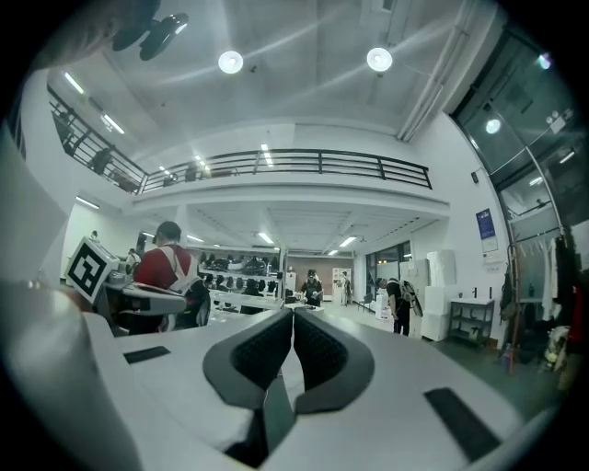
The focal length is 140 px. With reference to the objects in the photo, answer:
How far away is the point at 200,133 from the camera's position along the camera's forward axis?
10.345 ft

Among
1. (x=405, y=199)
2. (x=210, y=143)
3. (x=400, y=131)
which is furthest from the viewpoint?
(x=210, y=143)

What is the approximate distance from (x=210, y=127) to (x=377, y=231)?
609.6cm

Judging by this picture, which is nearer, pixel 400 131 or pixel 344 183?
pixel 344 183

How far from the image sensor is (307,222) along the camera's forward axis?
3739 millimetres

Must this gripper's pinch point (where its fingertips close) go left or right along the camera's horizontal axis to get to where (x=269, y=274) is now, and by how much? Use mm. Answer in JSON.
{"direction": "left", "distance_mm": 418}

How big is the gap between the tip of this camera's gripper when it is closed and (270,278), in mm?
2072

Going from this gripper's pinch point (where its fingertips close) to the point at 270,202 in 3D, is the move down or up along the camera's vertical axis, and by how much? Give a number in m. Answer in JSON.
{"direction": "up", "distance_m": 0.693}

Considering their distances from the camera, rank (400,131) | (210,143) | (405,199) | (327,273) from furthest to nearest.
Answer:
(327,273) > (210,143) > (400,131) > (405,199)

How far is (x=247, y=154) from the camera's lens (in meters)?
2.78

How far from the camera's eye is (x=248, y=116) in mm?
2839

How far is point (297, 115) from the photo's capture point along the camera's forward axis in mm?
2816

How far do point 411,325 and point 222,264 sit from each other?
4.24 m

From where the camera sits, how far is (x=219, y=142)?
355.7 centimetres

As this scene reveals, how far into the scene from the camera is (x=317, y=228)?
13.752ft

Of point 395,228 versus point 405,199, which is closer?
point 405,199

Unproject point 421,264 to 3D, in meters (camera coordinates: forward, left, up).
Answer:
(2.442, -2.790, -0.533)

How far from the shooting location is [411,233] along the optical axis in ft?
10.70

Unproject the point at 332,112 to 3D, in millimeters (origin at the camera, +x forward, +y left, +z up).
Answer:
(2650, -924, 3146)

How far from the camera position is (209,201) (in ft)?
7.62

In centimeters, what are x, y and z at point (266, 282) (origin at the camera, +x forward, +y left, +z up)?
(271.3, 57.8, -85.8)

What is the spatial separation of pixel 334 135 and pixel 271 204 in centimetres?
250.9

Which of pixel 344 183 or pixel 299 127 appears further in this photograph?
pixel 299 127

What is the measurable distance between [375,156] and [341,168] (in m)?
0.94

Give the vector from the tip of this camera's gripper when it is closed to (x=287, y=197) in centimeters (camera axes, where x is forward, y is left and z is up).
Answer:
(211.4, 11.6, 76.0)

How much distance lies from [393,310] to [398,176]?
2757 mm

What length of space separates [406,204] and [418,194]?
34.6cm
